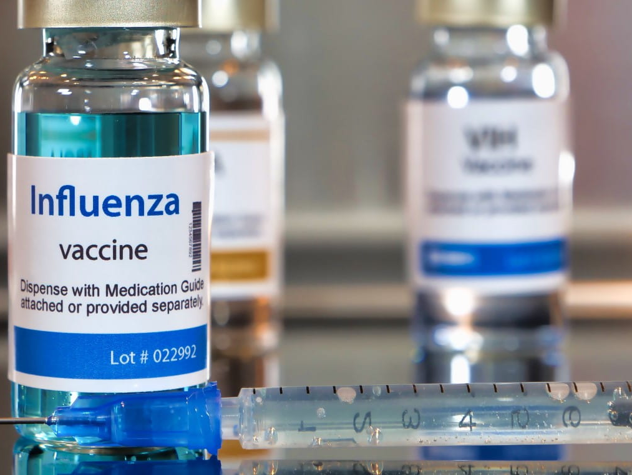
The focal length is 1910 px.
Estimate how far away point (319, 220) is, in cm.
31.9
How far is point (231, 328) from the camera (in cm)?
27.9
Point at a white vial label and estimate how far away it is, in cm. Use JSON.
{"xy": [109, 272], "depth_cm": 20.3}
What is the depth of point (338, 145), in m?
0.319
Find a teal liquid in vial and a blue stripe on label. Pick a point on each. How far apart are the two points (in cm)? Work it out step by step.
Teal liquid in vial: at (97, 145), depth ≈ 20.3 cm
Blue stripe on label: at (111, 353), depth ≈ 20.3 cm
Difference across the image ≈ 2.2 cm
Depth difference = 20.3 - 20.3 = 0.0 cm
Straight-line distance = √(difference across the image² + depth difference²) = √(2.2² + 0.0²) = 2.2 cm
